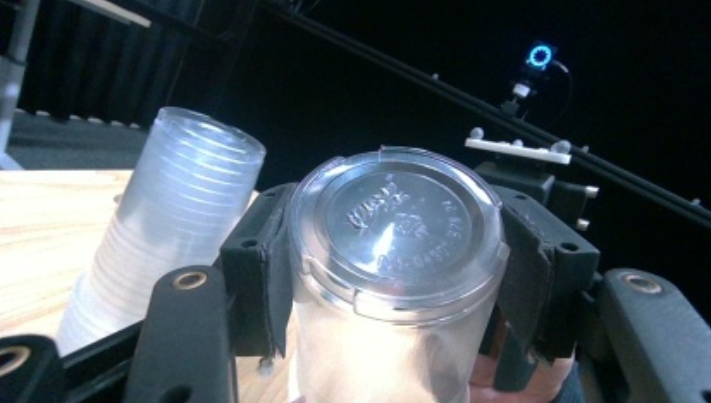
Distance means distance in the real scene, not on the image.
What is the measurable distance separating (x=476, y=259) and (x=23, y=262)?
35.5cm

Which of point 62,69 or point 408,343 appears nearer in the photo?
point 408,343

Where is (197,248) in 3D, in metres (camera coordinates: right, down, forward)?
(-0.073, 0.022, 0.171)

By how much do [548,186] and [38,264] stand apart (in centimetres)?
37.1

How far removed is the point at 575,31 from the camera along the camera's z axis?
1.023 meters

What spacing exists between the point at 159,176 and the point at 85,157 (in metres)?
1.969

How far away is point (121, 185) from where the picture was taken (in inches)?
18.61

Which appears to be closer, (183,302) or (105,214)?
(183,302)

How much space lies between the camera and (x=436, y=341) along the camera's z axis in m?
0.080

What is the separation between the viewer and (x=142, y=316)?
6.48 inches

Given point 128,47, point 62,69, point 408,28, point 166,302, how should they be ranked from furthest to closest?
point 128,47
point 62,69
point 408,28
point 166,302

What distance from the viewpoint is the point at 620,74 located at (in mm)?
986

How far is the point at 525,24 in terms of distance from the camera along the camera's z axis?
1.059 metres

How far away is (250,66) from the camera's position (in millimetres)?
1257

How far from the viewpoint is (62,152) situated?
1.670m

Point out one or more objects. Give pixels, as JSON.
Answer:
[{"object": "single clear cup", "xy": [396, 279]}]

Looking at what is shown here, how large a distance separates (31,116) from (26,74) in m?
0.204

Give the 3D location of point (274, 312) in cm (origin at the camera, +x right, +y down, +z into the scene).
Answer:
(-1.7, 2.4, 7.9)
